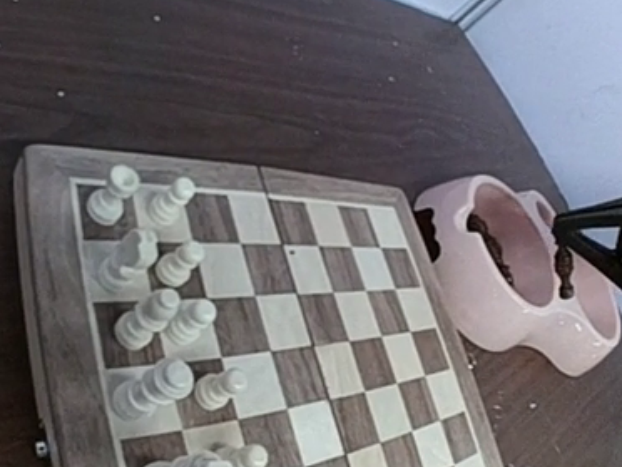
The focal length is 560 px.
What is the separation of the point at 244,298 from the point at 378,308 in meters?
0.101

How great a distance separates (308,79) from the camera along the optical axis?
481mm

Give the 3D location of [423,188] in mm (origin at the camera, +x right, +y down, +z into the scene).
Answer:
(105, -41, 515)

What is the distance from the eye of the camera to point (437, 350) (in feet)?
1.221

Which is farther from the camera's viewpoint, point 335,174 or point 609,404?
point 609,404

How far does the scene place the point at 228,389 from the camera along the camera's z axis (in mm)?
230

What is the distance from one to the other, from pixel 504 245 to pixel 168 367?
41.7cm

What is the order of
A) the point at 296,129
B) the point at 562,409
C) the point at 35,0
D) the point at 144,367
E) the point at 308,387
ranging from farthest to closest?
the point at 562,409
the point at 296,129
the point at 35,0
the point at 308,387
the point at 144,367

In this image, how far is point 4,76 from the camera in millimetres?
282

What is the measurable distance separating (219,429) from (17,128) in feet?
0.624

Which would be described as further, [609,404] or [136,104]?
[609,404]

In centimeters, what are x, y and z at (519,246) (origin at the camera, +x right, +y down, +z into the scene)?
(20.3, 1.4, 52.5)

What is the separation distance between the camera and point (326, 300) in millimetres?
325

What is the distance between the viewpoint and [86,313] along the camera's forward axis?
228mm

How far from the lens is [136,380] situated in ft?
0.695

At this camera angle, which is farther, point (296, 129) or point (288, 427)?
point (296, 129)

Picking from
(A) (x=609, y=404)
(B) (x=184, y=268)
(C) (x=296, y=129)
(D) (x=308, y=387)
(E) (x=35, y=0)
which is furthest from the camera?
(A) (x=609, y=404)

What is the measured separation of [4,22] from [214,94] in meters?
0.156

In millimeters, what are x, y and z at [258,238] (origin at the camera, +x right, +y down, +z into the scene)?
(-29, 3, 314)

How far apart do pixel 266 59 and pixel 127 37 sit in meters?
0.131

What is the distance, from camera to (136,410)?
0.211 metres

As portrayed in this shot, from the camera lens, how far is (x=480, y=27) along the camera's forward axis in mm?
904

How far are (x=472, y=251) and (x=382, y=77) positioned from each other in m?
0.236
